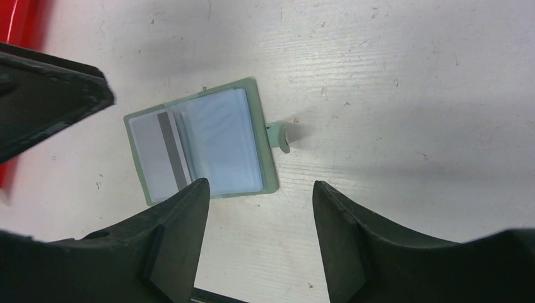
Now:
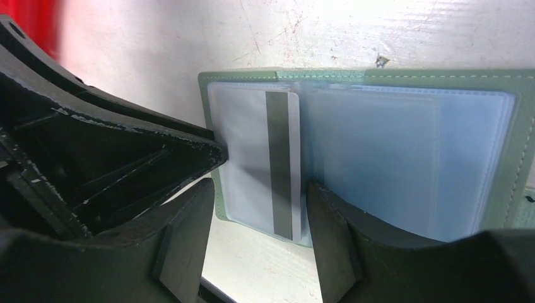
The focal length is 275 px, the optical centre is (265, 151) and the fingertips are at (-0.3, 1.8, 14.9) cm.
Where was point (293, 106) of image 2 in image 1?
[171, 116]
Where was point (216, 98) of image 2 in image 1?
[133, 126]
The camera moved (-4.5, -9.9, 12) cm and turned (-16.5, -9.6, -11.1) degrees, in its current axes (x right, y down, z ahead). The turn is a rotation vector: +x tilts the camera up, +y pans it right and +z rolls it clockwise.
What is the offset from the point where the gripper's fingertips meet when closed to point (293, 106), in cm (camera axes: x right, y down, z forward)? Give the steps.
Same point in image 1: (171, 116)
Lens distortion: small
Without the rotation = (171, 116) rotated by (16.5, 9.6, 11.1) degrees = (231, 19)
Disparity in y = 19 - 106 = -87 px
Pixels from centre = 19 - 151 = -132 px
Depth = (focal length · move down - pixels from centre · move ahead) / disparity = (275 · (-9.9) - (-132) · 12) / (-87) = (-2722.5 - (-1584)) / (-87) = -1138.5 / (-87) = 13.1 cm
Right of the camera = (x - centre x) · depth / focal length = (293 - 265) · 13.1 / 275 = 1.3 cm
Down from the camera = (y - centre y) · depth / focal length = (106 - 151) · 13.1 / 275 = -2.1 cm
Offset = (right, down, depth) - fingertips = (1.3, -2.1, 13.1) - (-0.3, 1.8, 14.9) = (1.6, -3.9, -1.8) cm
Would the fingertips close on that exact spot? no
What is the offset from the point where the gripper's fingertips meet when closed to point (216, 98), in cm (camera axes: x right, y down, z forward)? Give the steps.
Same point in image 1: (133, 126)
Lens distortion: small
Without the rotation = (133, 126) rotated by (16.5, 9.6, 11.1) degrees = (193, 24)
Disparity in y = 24 - 98 = -74 px
Pixels from centre = 24 - 151 = -127 px
Depth = (focal length · move down - pixels from centre · move ahead) / disparity = (275 · (-9.9) - (-127) · 12) / (-74) = (-2722.5 - (-1524)) / (-74) = -1198.5 / (-74) = 16.2 cm
Right of the camera = (x - centre x) · depth / focal length = (216 - 265) · 16.2 / 275 = -2.9 cm
Down from the camera = (y - centre y) · depth / focal length = (98 - 151) · 16.2 / 275 = -3.1 cm
Offset = (right, down, depth) - fingertips = (-2.9, -3.1, 16.2) - (-0.3, 1.8, 14.9) = (-2.6, -4.9, 1.3) cm
Would the fingertips close on that exact spot? no
